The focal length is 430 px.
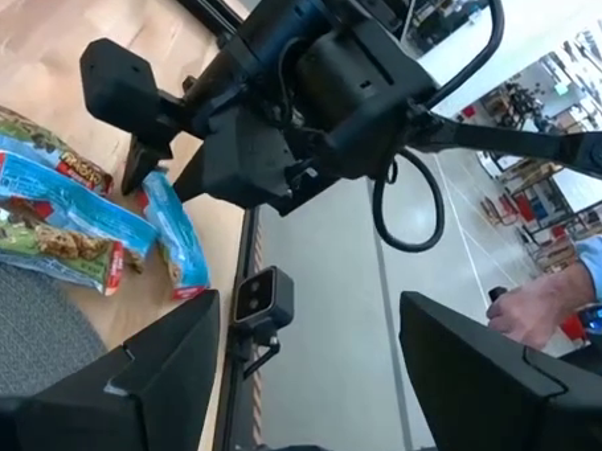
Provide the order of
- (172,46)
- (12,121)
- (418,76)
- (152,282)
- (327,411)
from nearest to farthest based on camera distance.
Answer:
(418,76), (12,121), (152,282), (172,46), (327,411)

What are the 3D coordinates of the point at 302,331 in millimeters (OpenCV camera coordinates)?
(2, 411, 1661)

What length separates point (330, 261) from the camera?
207.2 centimetres

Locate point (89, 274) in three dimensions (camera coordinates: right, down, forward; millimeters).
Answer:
(-136, 31, 264)

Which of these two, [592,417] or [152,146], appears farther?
[152,146]

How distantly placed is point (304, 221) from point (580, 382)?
2.007 meters

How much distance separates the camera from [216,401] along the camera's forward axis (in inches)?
12.20

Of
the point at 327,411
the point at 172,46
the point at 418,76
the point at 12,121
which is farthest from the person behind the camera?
the point at 327,411

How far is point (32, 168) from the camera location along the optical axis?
0.864ft

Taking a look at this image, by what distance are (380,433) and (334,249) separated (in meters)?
0.846

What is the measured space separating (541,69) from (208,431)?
4653 millimetres

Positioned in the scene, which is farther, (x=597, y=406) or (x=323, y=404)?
(x=323, y=404)

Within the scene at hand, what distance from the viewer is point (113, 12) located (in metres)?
0.457

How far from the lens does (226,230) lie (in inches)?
16.43

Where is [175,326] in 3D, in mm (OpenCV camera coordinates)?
(-25, 20, 82)

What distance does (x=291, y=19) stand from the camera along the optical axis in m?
0.256

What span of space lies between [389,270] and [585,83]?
2.854 metres

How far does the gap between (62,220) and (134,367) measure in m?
0.248

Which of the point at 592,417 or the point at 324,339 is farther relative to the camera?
the point at 324,339

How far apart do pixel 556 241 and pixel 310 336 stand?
3537 millimetres

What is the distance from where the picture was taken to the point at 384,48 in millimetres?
240

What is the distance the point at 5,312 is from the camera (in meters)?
0.229

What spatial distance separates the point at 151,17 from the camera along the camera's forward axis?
512mm
